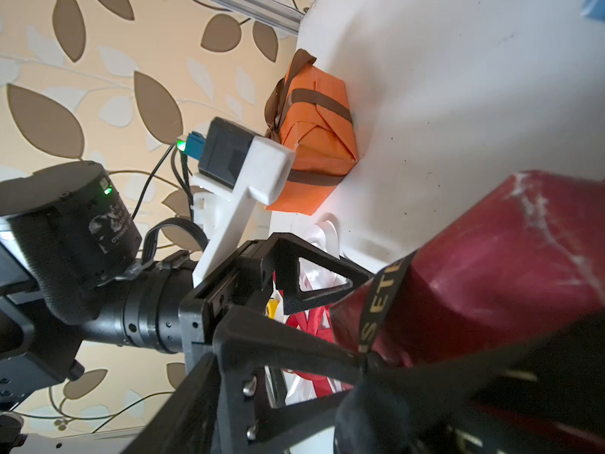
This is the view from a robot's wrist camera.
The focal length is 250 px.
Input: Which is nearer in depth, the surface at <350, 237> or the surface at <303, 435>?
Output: surface at <303, 435>
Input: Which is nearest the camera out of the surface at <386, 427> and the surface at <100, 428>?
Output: surface at <386, 427>
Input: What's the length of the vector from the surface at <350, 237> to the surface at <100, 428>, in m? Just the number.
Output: 0.883
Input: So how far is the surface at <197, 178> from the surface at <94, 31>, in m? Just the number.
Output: 0.634
